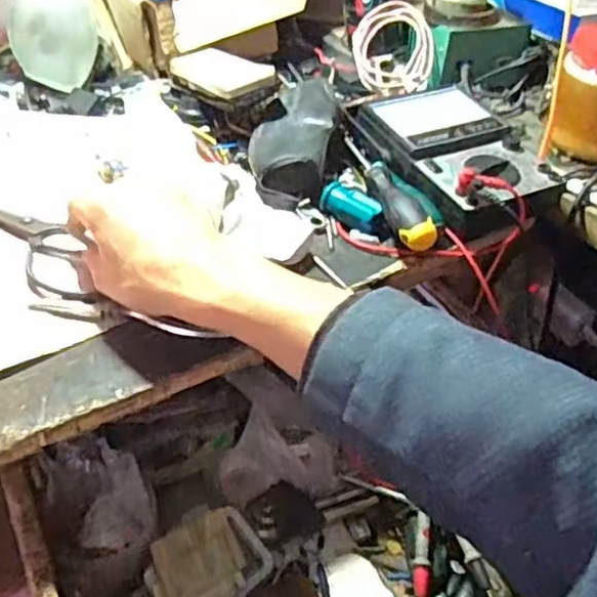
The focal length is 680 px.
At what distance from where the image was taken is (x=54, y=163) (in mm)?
597

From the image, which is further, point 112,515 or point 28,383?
point 112,515

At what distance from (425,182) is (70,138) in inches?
12.97

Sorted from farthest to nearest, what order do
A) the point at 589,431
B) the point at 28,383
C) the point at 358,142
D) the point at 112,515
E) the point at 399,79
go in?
the point at 399,79, the point at 358,142, the point at 112,515, the point at 28,383, the point at 589,431

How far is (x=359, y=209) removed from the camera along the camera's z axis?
0.547m

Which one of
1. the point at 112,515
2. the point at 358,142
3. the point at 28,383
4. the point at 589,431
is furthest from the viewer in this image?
the point at 358,142

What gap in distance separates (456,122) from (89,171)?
328 mm

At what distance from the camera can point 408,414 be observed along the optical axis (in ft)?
1.115

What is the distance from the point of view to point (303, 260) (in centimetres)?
51.9

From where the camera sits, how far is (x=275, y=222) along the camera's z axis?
0.545 metres

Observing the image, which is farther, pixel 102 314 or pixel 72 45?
pixel 72 45

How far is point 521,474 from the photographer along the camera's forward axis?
31.6 centimetres

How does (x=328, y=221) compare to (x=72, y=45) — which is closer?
(x=328, y=221)

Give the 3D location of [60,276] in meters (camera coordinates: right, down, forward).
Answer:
(-0.174, -0.017, 0.500)

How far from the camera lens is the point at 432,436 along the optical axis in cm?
33.2

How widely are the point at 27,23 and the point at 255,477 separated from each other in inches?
18.94

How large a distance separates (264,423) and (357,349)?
0.236 metres

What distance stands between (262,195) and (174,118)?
0.479ft

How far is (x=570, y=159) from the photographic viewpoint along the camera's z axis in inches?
24.87

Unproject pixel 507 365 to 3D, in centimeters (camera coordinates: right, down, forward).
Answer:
(9.9, 3.0, 33.4)

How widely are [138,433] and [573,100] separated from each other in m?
0.472

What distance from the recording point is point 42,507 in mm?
525

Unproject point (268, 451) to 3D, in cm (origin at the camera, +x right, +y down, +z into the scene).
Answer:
(-2.5, 12.1, 57.7)
